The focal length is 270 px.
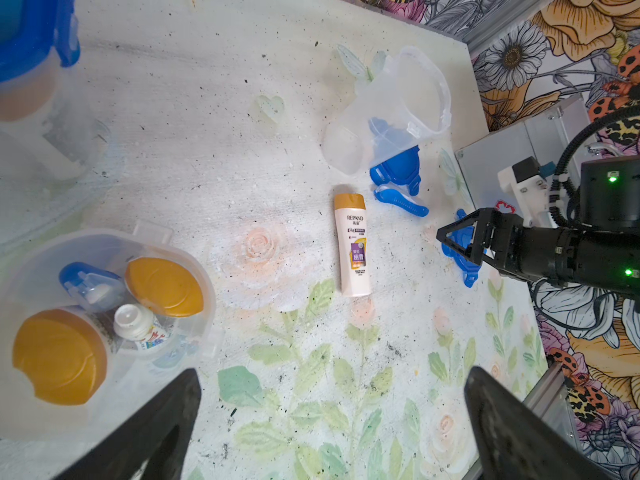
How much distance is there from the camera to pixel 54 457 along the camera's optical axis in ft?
0.67

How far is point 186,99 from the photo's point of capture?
278 millimetres

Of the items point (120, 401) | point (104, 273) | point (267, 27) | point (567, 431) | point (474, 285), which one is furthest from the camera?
point (567, 431)

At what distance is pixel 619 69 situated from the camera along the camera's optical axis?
0.43 metres

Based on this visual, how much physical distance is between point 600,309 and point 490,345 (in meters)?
0.28

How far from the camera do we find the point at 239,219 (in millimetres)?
287

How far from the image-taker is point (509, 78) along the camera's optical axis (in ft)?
1.89

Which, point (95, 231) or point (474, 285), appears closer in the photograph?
point (95, 231)

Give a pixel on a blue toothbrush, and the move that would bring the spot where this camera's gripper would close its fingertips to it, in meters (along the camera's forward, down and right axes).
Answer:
(89, 286), offset (0.045, -0.027, -0.119)

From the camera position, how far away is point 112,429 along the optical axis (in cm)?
22.0

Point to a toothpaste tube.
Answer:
[139,327]

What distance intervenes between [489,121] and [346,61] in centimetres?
44.4

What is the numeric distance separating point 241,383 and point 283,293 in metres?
0.09

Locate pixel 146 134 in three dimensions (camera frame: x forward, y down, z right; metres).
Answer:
(0.257, -0.091, -0.159)

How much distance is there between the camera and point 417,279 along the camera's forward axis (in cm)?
40.3

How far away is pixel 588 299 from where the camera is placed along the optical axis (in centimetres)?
53.4

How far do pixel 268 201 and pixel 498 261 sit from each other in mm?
280

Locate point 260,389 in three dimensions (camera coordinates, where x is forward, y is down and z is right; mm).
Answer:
(275, 138, -58)

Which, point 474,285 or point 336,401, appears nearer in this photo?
point 336,401

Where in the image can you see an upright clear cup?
(154, 231)
